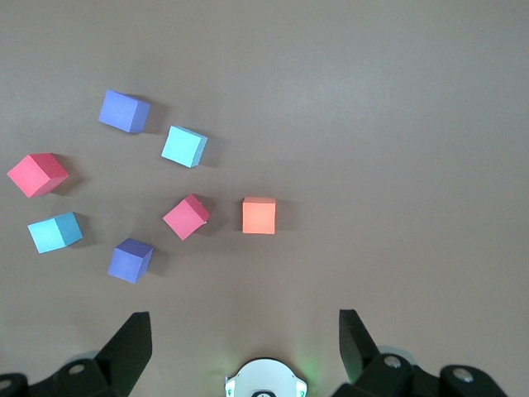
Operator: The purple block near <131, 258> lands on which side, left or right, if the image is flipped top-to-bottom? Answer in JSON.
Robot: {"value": "left"}
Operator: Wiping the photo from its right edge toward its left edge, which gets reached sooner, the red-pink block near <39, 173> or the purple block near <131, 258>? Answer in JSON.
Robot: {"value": "the purple block"}
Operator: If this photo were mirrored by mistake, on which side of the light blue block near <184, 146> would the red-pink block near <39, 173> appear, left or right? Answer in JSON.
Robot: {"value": "right"}
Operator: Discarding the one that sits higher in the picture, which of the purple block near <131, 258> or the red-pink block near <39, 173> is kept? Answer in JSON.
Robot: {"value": "the purple block"}
